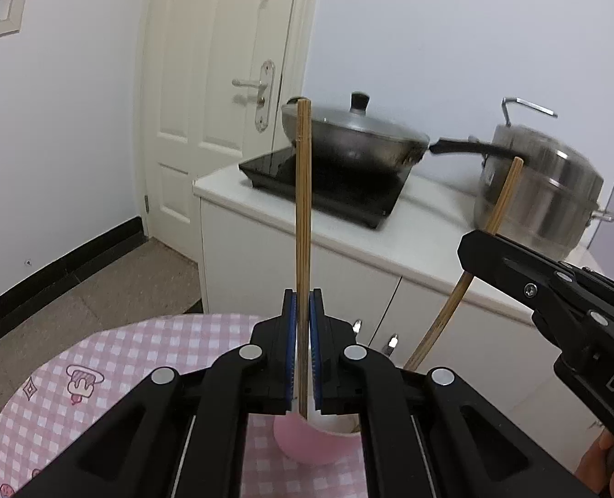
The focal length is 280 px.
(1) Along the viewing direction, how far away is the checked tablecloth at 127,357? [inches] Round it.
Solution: 10 in
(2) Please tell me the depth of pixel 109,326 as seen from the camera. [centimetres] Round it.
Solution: 98 cm
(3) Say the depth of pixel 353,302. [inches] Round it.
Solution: 18 in
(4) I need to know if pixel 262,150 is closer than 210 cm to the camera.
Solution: yep
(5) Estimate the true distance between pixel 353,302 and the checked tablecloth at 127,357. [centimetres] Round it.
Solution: 34 cm
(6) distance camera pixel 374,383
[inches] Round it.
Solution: 3 in
